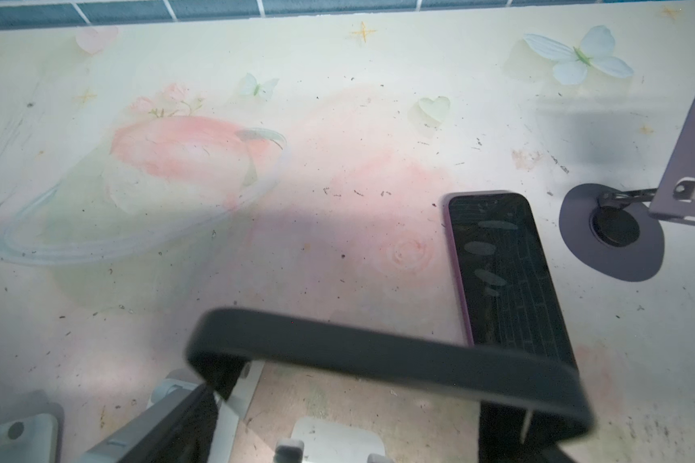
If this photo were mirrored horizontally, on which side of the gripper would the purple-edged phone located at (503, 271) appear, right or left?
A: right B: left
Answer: B
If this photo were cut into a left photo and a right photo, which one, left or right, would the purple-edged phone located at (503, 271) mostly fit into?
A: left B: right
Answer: B
